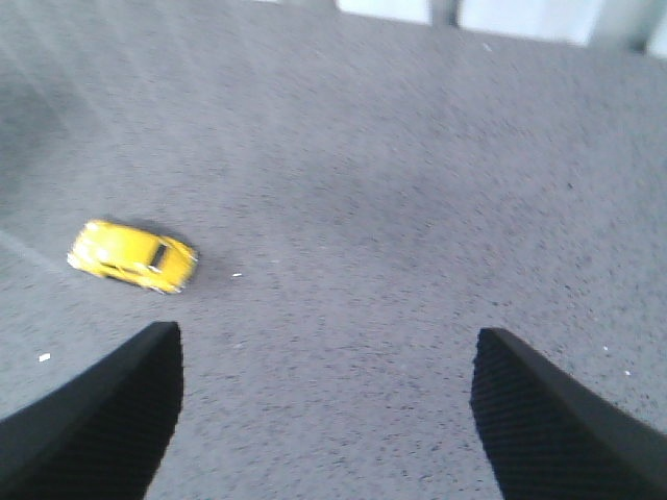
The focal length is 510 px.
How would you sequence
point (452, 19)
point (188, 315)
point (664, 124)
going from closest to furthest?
point (188, 315)
point (664, 124)
point (452, 19)

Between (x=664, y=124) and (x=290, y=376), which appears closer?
(x=290, y=376)

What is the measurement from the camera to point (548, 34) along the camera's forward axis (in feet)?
1.697

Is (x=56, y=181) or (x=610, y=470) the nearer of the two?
(x=610, y=470)

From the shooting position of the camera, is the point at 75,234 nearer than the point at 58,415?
No

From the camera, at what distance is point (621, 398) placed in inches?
15.23

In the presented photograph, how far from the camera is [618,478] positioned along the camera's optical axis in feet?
0.212

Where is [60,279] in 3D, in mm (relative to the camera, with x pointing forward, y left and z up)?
(466, 243, -38)

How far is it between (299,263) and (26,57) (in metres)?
0.395

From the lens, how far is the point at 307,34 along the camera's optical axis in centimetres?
56.1

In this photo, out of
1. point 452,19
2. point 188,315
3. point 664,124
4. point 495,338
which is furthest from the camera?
point 452,19

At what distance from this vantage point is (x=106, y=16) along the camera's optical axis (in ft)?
1.925

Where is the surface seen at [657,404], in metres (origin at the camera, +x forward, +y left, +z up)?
(0.383, -0.242, -0.123)

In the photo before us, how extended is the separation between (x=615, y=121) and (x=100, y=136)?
19.66 inches

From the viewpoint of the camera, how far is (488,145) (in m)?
0.483

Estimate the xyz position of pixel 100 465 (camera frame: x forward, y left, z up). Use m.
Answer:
(0.078, 0.035, -0.034)

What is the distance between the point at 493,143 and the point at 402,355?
0.717ft

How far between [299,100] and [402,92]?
105 millimetres

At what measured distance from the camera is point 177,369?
112mm

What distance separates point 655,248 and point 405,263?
0.205m

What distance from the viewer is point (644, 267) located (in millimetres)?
424

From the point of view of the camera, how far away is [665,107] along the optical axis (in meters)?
0.481

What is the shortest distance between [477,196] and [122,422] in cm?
41.8
